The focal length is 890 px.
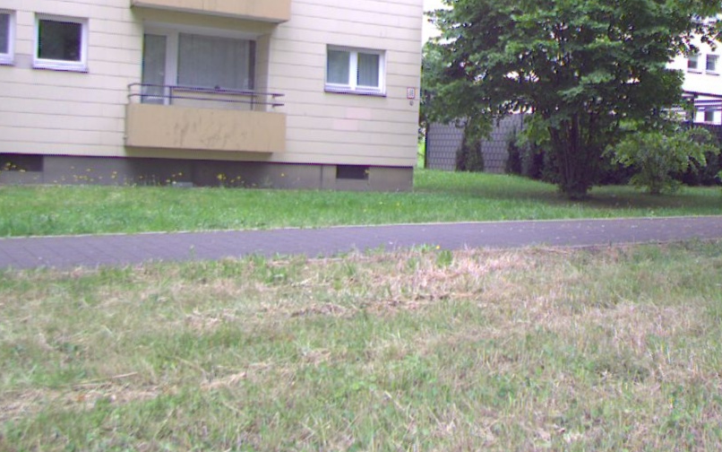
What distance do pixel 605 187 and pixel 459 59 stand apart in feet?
17.7

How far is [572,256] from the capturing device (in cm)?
956

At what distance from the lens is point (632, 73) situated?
18934 millimetres

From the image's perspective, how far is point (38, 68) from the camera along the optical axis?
17.2 m

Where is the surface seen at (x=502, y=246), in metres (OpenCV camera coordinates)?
(1.60, 0.21, 9.89)

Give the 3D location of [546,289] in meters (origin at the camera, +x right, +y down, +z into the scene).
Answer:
(1.48, 0.48, 6.98)

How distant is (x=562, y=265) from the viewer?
29.1ft

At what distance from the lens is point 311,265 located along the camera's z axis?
832cm

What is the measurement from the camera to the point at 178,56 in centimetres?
1919

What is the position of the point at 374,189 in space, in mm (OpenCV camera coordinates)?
(324, -735, 18579)

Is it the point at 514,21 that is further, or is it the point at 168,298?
the point at 514,21

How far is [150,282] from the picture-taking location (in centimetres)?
706

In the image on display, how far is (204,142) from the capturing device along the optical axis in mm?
17774

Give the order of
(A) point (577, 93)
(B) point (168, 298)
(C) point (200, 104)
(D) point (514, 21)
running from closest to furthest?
(B) point (168, 298) → (A) point (577, 93) → (C) point (200, 104) → (D) point (514, 21)

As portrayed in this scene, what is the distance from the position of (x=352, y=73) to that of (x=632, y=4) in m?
6.44

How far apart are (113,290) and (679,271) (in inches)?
194

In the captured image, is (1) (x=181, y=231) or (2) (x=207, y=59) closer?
(1) (x=181, y=231)

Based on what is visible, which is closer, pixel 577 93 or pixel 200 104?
pixel 577 93

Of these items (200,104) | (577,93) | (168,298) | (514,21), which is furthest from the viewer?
(514,21)

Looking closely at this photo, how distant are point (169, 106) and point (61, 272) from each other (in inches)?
412

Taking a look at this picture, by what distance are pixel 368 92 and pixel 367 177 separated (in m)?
1.81

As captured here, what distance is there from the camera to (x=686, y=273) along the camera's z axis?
7859 millimetres

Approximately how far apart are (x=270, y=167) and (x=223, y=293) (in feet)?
41.4
